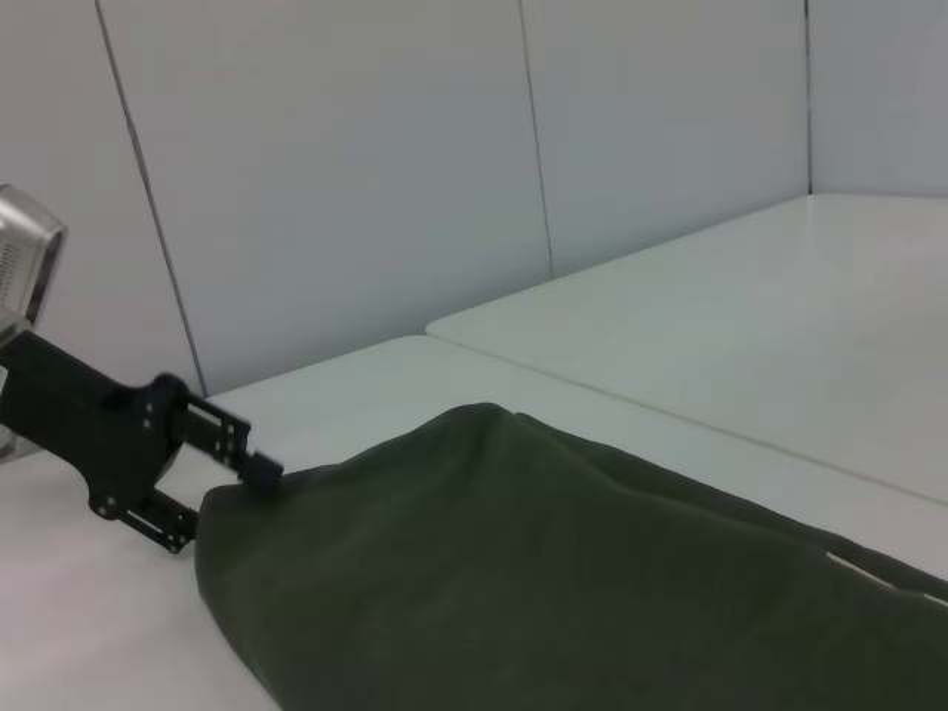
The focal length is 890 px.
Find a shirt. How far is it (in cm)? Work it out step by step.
Pixel: (593, 578)
Endpoints: (196, 556), (890, 556)
Size in the image = 890 - 196 = 694 px
Actual size ≈ 33.6 cm
Distance from the camera = focal length * actual size / size in the image = 890 * 33.6 / 694 = 43.1 cm
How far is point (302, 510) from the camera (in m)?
0.505
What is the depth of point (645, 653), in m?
0.359
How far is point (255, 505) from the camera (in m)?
0.518
